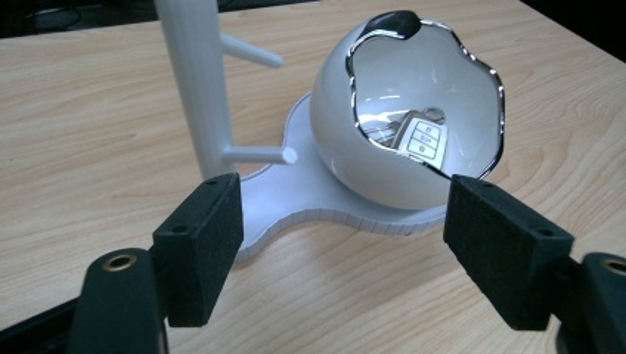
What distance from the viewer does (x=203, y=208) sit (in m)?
0.078

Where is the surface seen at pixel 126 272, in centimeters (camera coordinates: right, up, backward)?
(-3.6, -1.8, -6.1)

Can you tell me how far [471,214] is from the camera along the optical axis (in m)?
0.090

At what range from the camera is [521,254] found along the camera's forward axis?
0.071 metres

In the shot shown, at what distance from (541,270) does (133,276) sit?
8.4cm

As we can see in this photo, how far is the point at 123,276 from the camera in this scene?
60 millimetres

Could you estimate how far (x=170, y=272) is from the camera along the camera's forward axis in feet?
0.227

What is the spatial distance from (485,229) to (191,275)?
2.90 inches

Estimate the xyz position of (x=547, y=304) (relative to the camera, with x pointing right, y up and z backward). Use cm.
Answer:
(5.2, -2.9, -7.1)

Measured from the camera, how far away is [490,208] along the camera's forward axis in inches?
3.21

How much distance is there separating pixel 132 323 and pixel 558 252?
83mm

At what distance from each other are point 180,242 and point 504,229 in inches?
2.92

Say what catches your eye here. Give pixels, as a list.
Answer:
- car key fob (421, 137)
- round white bowl (340, 148)
- upright white post (194, 81)

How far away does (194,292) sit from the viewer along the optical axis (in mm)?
71

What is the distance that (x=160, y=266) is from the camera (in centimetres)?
6.9
